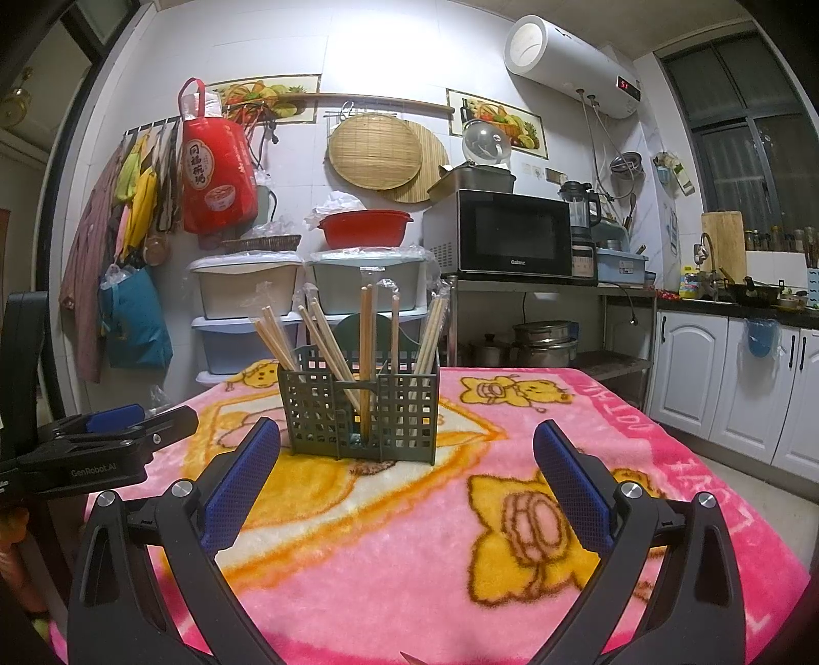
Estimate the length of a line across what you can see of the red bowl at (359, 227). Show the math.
Real size ≈ 25.0 cm
Edges: (323, 230), (405, 227)
Size in the image = √((405 − 323)² + (230 − 227)²) = 82 px
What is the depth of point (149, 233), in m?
0.877
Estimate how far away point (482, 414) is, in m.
0.463
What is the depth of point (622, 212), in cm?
151.4
